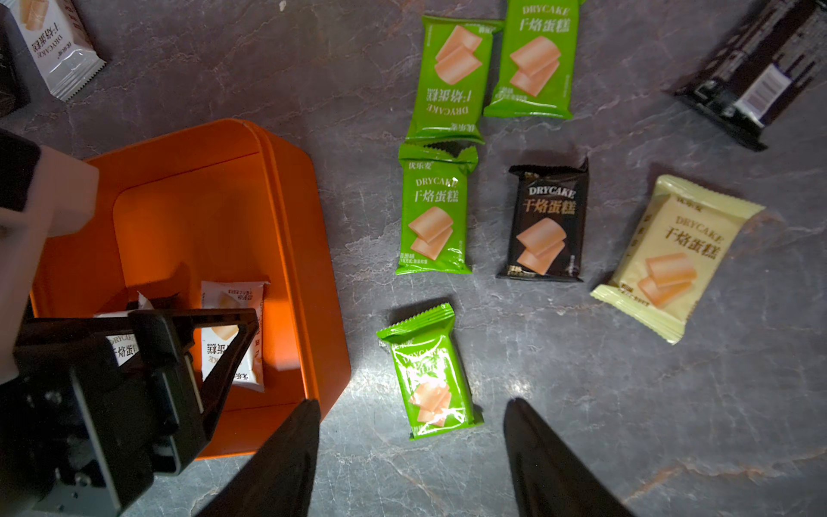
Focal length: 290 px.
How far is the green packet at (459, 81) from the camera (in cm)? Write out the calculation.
Actual size ≈ 4.3 cm
Endpoints: (419, 76), (485, 85)
Apparent size = √((485 - 419)² + (85 - 76)²) = 67 px
Depth = focal length × actual size / apparent size = 290 × 4.3 / 67 = 18.6 cm
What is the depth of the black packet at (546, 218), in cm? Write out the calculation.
Actual size ≈ 4.3 cm
Endpoints: (513, 216), (584, 221)
Apparent size = √((584 - 513)² + (221 - 216)²) = 71 px
Depth = focal length × actual size / apparent size = 290 × 4.3 / 71 = 17.6 cm
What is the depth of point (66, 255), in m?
0.211
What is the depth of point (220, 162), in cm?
22.8
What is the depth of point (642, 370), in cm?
19.2
